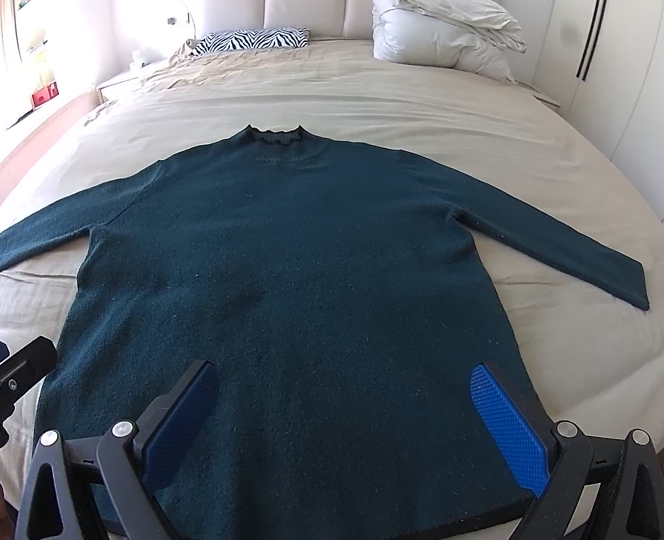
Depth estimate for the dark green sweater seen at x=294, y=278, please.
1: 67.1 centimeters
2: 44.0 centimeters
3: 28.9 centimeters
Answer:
3
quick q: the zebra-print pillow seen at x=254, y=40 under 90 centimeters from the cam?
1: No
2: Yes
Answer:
1
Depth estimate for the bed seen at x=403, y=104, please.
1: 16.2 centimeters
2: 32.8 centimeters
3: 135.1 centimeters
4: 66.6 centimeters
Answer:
4
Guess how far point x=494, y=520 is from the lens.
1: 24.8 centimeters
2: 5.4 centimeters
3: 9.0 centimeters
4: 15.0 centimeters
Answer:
4
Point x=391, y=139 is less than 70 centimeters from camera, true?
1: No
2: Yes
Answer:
2
